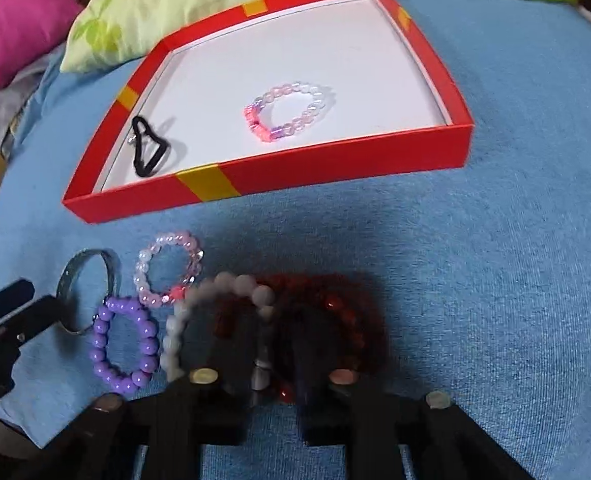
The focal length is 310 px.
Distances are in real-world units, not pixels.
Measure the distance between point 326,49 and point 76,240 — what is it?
0.853 feet

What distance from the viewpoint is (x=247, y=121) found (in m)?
0.193

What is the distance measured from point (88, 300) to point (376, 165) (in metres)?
0.199

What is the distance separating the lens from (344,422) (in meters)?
0.069

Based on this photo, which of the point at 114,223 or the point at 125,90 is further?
the point at 125,90

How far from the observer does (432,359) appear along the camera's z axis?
0.112 m

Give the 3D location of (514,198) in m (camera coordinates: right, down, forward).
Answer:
(0.113, -0.020, 0.130)

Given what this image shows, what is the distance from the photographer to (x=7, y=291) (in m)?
0.156

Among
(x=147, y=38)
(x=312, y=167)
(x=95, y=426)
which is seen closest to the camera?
(x=95, y=426)

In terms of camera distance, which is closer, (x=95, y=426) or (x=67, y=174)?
(x=95, y=426)

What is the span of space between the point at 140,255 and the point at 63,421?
143mm

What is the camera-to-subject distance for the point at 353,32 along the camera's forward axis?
229 mm

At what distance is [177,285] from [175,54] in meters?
0.319

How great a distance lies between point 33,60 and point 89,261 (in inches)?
32.38

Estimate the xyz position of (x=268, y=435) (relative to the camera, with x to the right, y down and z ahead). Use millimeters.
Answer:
(-10, 85, 116)

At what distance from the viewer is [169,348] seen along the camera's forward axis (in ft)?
0.436

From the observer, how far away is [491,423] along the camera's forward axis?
9.3 centimetres

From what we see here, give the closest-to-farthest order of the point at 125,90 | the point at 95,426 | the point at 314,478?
the point at 95,426 < the point at 314,478 < the point at 125,90

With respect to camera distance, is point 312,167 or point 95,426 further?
point 312,167

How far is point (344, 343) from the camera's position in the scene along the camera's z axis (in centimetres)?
11.8

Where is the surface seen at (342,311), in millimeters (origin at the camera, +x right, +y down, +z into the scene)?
(19, 29, 123)

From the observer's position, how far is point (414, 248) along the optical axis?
0.135 m

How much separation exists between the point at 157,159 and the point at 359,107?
0.458 feet
